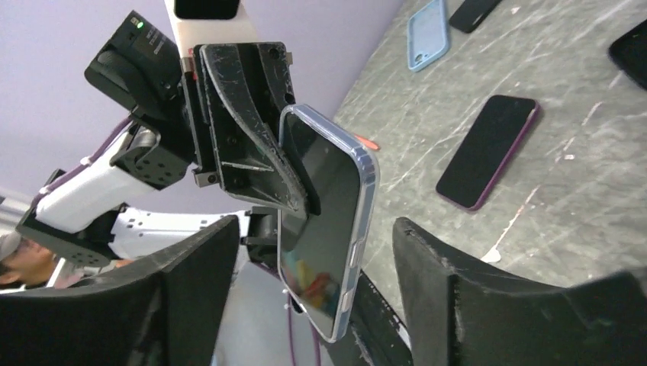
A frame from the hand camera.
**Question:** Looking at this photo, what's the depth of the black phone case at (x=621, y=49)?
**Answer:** 32.9 cm

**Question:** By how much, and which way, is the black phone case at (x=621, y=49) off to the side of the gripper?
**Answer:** right by 29.8 cm

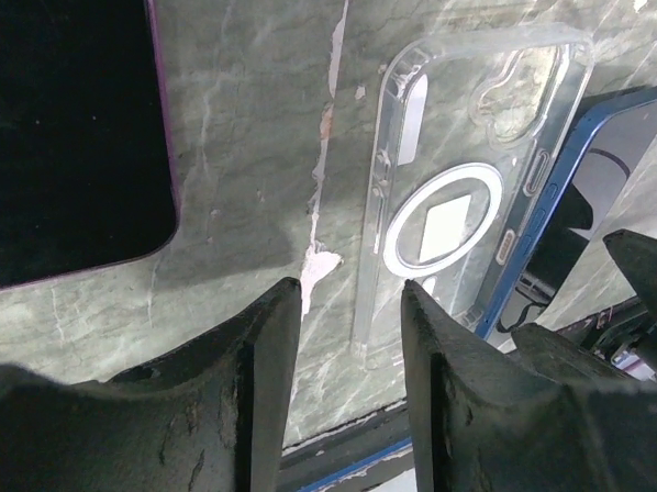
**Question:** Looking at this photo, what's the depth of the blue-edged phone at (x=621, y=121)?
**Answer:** 18.8 cm

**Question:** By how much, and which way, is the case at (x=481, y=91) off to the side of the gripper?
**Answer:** right by 4.2 cm

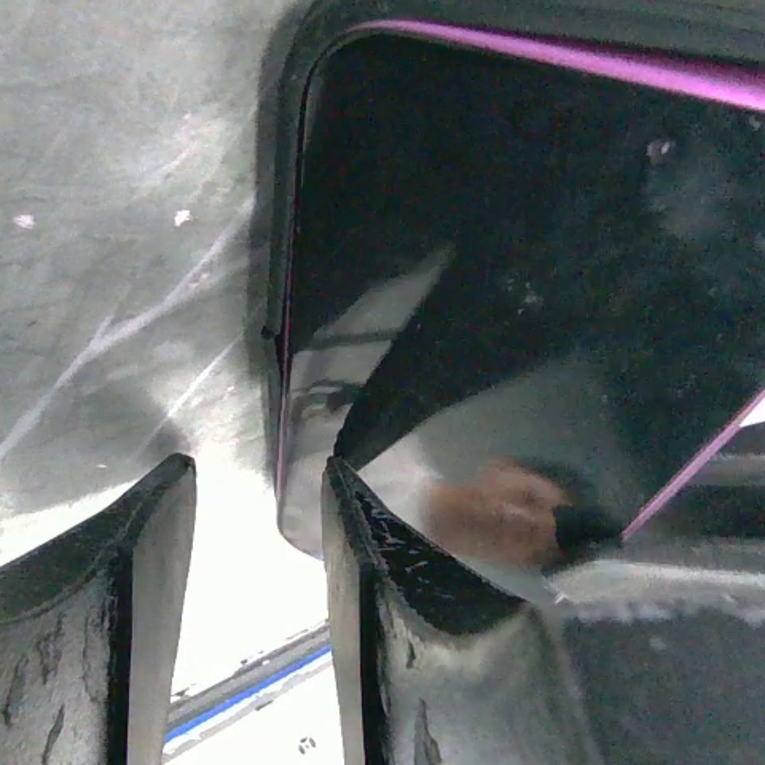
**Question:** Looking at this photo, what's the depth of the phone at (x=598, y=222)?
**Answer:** 9.2 cm

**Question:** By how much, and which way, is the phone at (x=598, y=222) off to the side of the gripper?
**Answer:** right by 4.8 cm

